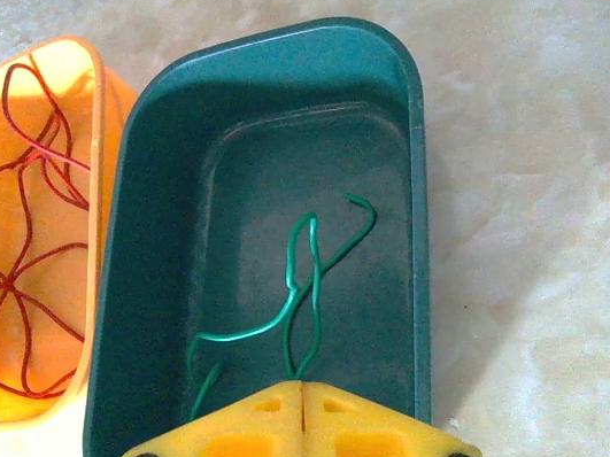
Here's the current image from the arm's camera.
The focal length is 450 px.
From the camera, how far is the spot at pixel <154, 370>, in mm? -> 247mm.
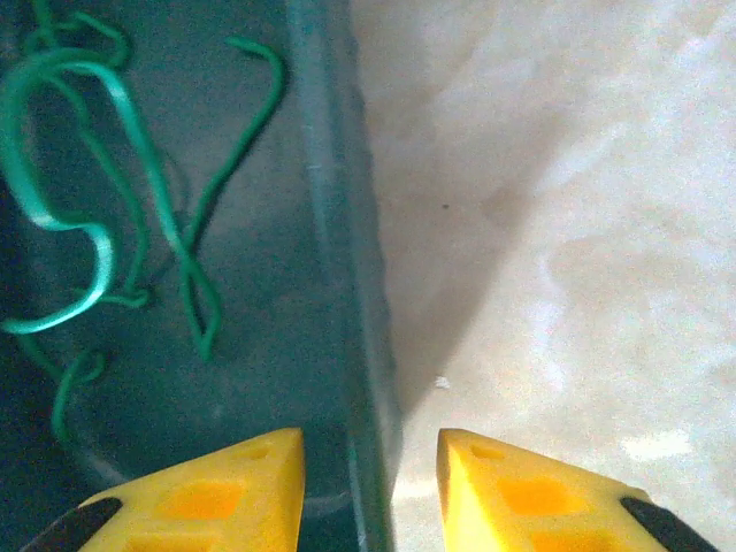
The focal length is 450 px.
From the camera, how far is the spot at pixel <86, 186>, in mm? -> 167mm.
